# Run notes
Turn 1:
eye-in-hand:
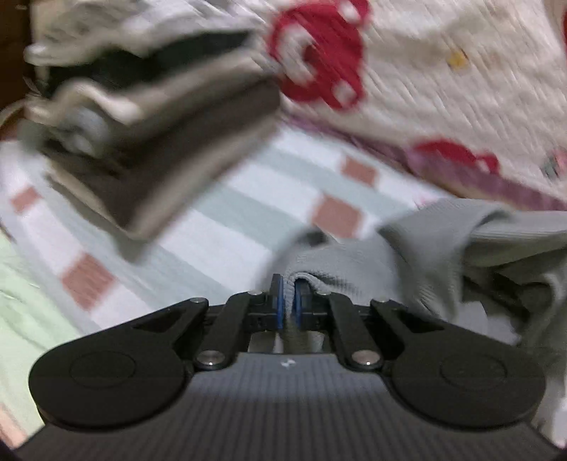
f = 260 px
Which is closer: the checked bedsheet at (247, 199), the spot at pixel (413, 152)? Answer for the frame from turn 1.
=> the checked bedsheet at (247, 199)
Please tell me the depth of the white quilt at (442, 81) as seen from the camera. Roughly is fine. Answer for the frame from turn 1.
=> ~14 inches
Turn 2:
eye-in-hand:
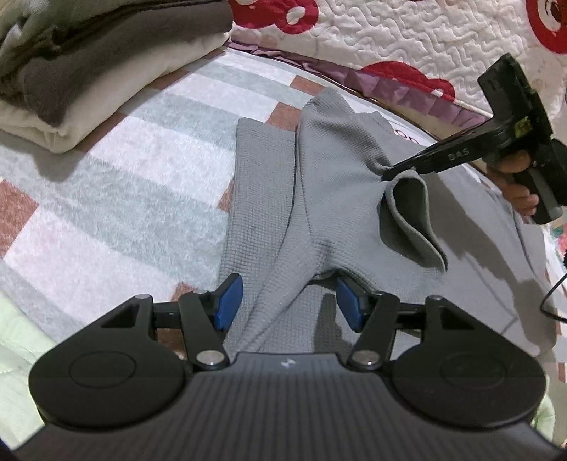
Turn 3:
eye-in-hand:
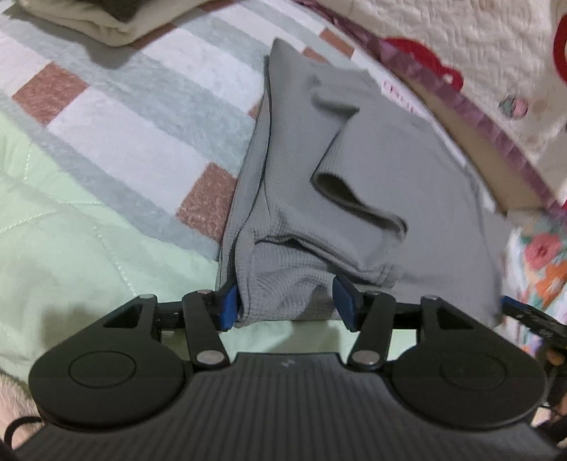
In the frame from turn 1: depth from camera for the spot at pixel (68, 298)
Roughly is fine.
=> ~8 inches
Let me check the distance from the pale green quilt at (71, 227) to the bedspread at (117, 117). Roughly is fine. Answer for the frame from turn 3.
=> ~4 inches
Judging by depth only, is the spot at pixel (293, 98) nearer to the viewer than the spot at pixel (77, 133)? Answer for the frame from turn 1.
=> no
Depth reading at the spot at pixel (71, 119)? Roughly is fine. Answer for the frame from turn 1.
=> ~8 inches
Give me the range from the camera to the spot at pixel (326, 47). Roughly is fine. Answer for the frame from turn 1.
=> ~16 inches
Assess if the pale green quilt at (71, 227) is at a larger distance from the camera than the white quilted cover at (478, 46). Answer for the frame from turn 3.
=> no
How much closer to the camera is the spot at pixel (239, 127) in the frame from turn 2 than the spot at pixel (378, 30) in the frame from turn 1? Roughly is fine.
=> 4 inches
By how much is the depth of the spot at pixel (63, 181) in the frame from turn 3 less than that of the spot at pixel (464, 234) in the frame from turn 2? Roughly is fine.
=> 6 inches
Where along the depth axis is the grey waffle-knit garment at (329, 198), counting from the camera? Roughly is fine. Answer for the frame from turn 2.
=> ~8 inches
